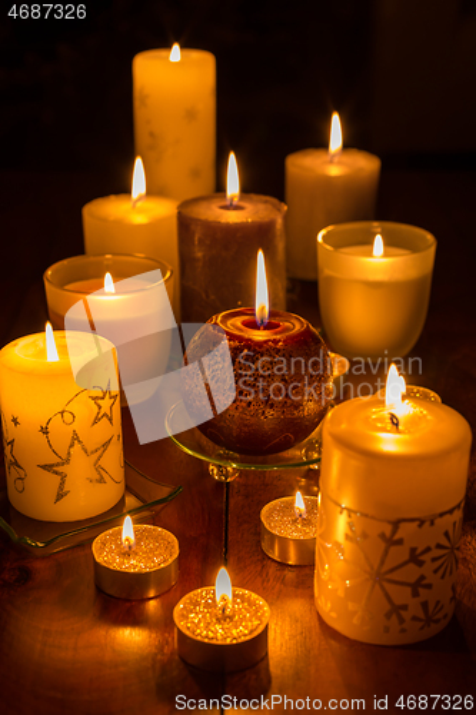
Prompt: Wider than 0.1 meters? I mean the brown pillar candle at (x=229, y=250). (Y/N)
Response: N.

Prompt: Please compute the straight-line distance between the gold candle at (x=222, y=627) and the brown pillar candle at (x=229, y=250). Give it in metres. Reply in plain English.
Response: That's roughly 0.287 meters.

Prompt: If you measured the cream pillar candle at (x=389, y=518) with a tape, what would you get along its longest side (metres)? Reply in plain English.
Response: I make the cream pillar candle at (x=389, y=518) about 0.104 meters.

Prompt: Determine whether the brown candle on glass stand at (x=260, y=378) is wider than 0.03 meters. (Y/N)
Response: Y.

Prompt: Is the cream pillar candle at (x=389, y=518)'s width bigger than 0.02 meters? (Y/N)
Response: Y.

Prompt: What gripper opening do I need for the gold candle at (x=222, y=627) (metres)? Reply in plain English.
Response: Looks like 0.038 meters.

